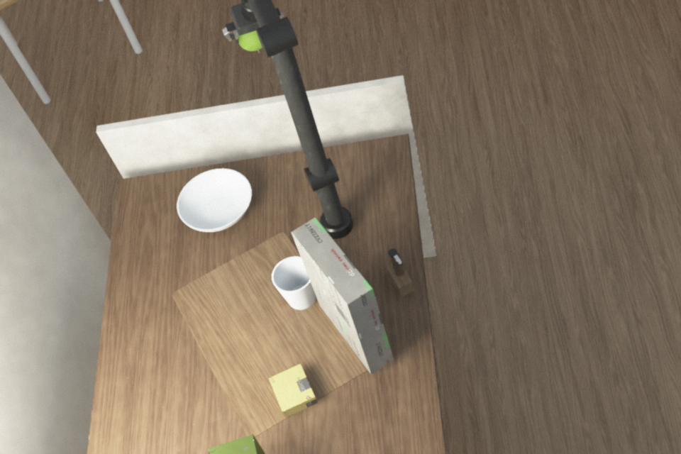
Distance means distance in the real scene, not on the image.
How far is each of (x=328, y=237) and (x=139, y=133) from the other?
73.0 centimetres

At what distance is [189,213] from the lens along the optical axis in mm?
2269

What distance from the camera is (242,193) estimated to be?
227.8 centimetres

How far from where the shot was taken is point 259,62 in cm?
343.6

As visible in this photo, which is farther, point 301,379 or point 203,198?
point 203,198

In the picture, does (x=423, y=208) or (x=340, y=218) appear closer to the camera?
(x=340, y=218)

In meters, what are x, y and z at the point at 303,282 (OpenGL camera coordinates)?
(-0.079, -0.121, -2.103)

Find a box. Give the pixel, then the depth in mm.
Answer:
[293, 390], 1937 mm

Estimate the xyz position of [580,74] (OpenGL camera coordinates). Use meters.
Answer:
(0.776, 0.492, -3.128)

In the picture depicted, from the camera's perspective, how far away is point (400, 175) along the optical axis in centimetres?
224.3

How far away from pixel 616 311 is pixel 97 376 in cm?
138.4

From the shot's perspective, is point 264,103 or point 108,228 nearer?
point 264,103

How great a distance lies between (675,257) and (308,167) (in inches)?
48.19

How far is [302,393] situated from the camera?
193.0 centimetres

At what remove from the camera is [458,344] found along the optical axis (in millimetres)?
2649

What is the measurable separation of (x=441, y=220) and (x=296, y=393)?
1.100 metres

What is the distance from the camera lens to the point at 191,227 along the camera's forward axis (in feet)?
7.249

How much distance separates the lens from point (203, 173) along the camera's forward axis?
2.298 meters
